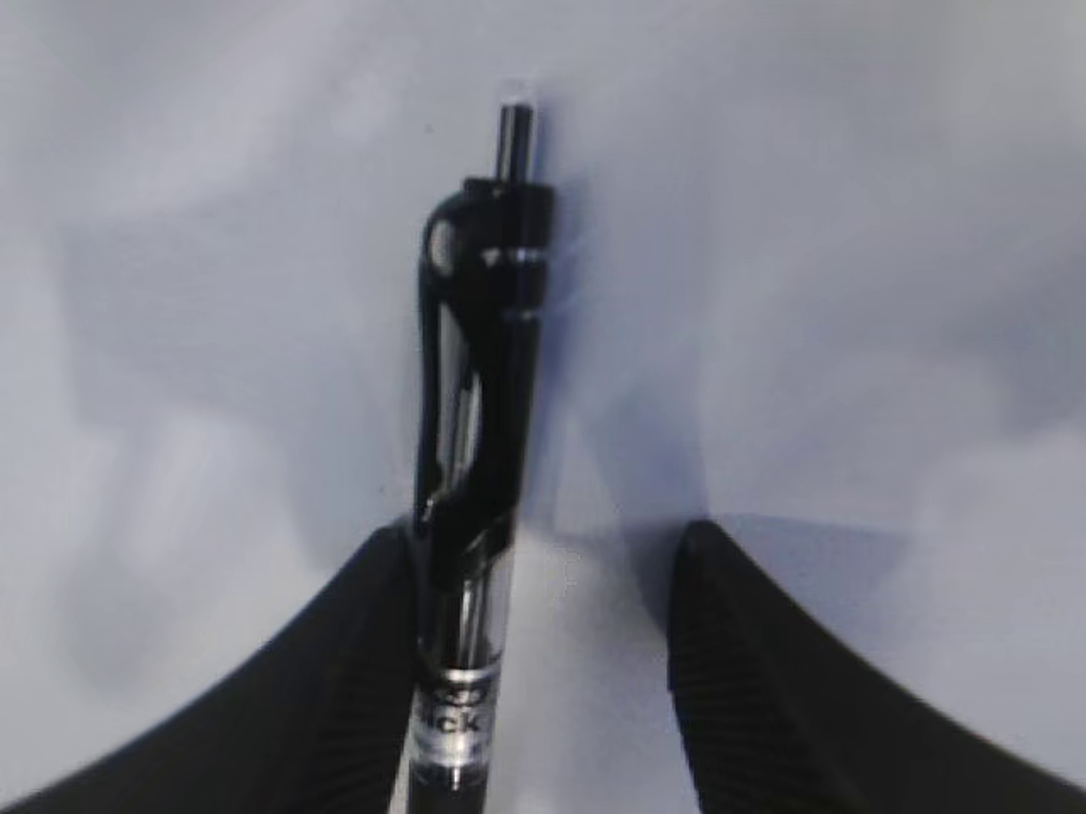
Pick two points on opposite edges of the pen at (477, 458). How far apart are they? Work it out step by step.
True span ≈ 1.4 cm
Opposite edges: (418, 453), (521, 462)
Span in the image = √((521 − 418)² + (462 − 453)²) = 103 px
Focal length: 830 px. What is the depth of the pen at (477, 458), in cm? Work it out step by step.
Distance = focal length × true span ÷ span in the image = 830 × 1.4 ÷ 103 = 11.3 cm
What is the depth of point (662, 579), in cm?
12.3
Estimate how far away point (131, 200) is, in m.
0.11
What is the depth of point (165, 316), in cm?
11.7
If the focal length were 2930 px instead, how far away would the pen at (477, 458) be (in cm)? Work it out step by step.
Distance = focal length × true span ÷ span in the image = 2930 × 1.4 ÷ 103 = 39.8 cm
